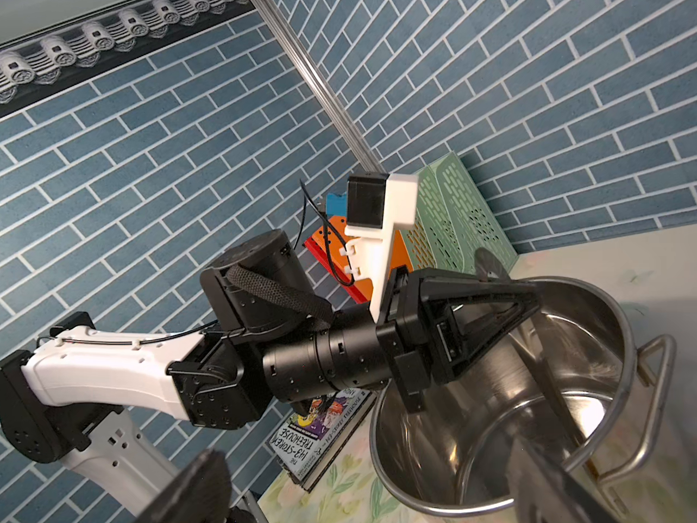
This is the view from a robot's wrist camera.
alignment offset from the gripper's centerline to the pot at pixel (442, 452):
10 cm to the right and 32 cm down
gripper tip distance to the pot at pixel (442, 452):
41 cm
